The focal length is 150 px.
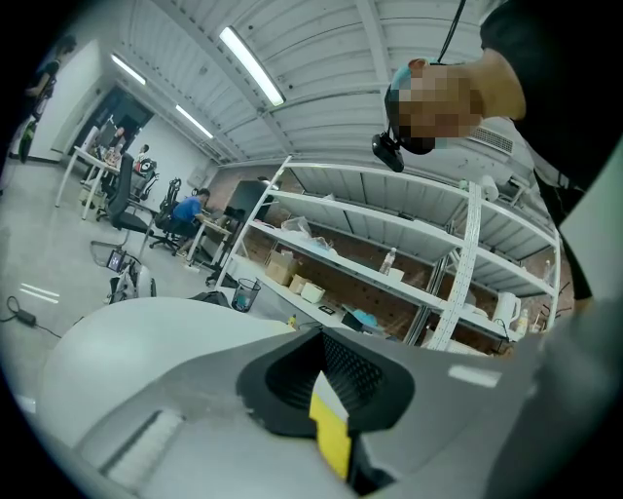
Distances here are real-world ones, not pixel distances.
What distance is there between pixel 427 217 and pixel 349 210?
3.046 ft

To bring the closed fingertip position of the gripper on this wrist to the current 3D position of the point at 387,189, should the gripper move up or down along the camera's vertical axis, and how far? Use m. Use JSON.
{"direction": "up", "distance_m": 0.651}

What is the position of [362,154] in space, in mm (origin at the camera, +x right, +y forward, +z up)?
(764, 2096, 1609)

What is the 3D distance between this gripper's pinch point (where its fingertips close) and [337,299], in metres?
1.53

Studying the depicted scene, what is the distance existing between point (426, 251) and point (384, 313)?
0.72m

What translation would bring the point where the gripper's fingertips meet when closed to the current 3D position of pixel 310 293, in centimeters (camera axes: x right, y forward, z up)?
(-5.4, 99.6, -26.7)

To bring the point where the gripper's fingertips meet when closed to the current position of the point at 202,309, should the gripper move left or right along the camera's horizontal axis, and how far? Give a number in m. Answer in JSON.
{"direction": "left", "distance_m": 0.278}

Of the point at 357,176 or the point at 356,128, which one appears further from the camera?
the point at 356,128

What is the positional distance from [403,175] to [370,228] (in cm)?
54.0

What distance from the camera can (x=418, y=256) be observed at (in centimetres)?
131.7

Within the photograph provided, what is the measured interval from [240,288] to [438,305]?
1499mm

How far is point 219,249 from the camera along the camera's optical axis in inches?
90.85

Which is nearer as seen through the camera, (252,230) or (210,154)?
(252,230)

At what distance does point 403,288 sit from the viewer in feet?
2.60

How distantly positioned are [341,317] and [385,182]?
122.6 cm

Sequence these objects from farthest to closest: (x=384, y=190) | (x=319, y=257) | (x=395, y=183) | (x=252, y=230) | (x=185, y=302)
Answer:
(x=252, y=230) → (x=319, y=257) → (x=384, y=190) → (x=395, y=183) → (x=185, y=302)

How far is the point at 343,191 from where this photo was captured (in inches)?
65.51

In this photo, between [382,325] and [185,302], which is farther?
[382,325]

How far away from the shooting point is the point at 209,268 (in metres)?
2.03

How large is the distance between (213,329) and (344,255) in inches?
58.98

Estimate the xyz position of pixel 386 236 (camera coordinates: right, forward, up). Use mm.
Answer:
(662, 1293, 149)

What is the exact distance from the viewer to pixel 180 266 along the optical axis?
1.56m

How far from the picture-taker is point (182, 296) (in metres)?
1.09

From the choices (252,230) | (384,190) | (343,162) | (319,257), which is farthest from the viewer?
(252,230)

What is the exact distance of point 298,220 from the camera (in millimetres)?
1378

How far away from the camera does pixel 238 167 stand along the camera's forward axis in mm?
3536

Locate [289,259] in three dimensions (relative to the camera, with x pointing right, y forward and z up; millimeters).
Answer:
(-221, 1213, -63)
